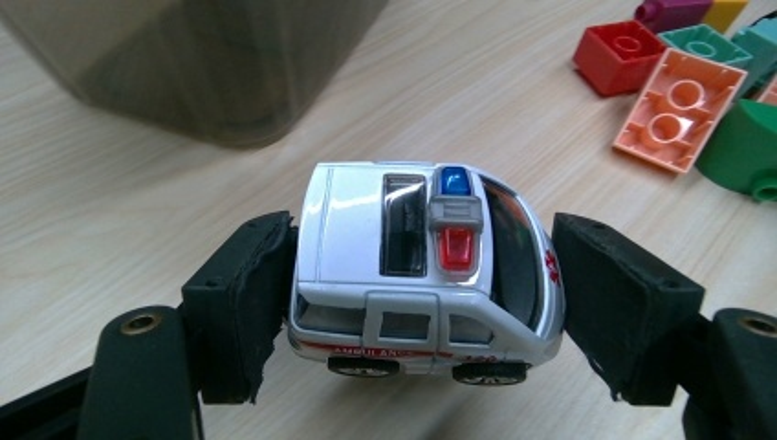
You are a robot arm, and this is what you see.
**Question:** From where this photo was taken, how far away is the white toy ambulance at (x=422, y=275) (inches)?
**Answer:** 2.9

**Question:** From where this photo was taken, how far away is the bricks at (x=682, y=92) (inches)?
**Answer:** 7.0

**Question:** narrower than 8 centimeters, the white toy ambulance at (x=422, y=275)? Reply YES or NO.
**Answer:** YES

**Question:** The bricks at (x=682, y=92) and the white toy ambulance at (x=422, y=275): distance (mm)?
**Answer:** 176

